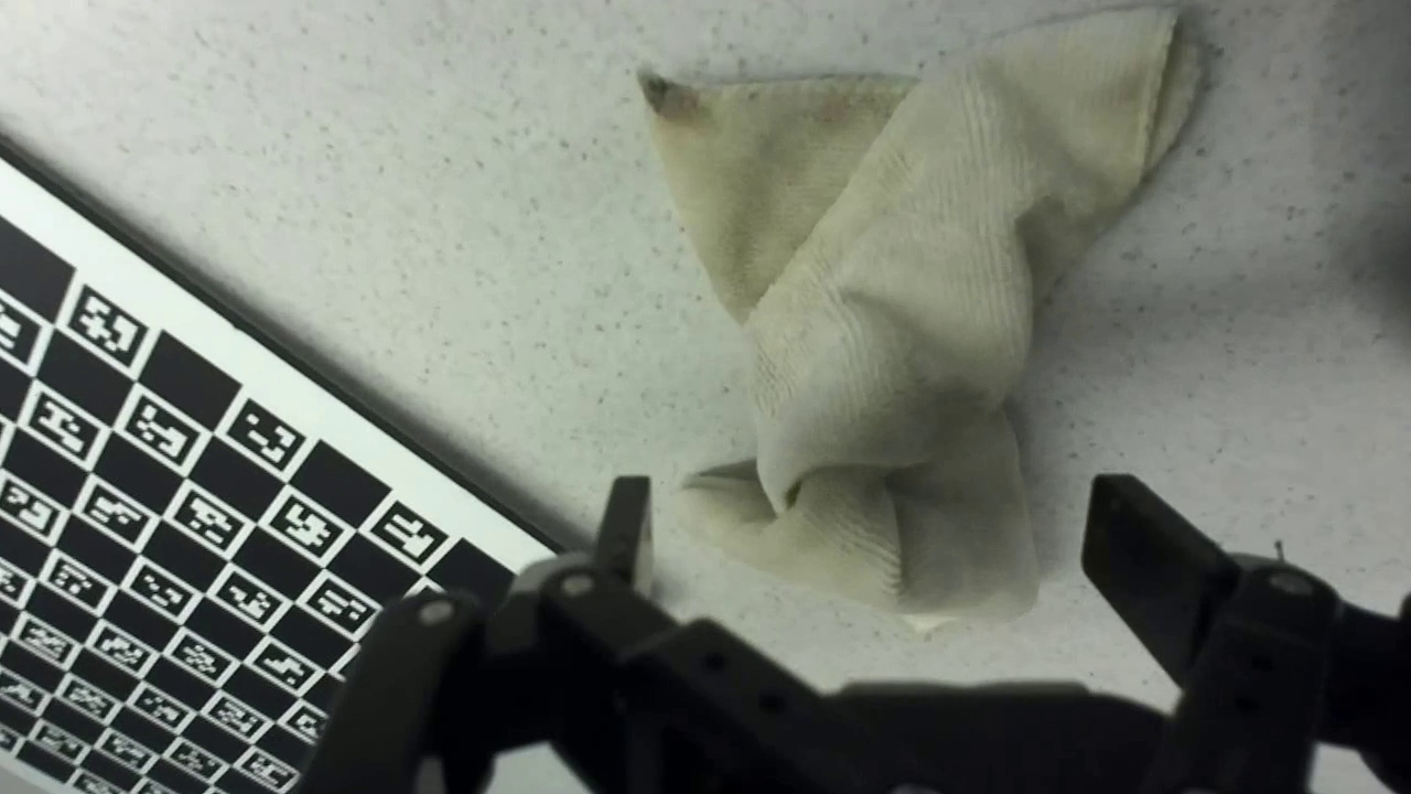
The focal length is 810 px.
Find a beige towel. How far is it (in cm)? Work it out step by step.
Pixel: (904, 321)
Edge pixels: (921, 78), (976, 620)
Apparent span = sqrt((976 - 921)^2 + (620 - 78)^2) = 545 px
Real span ≈ 14.4 cm
Depth = focal length * real span / apparent span = 810 * 14.4 / 545 = 21.4 cm
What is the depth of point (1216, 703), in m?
0.085
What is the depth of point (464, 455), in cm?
30.1
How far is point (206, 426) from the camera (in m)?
0.291
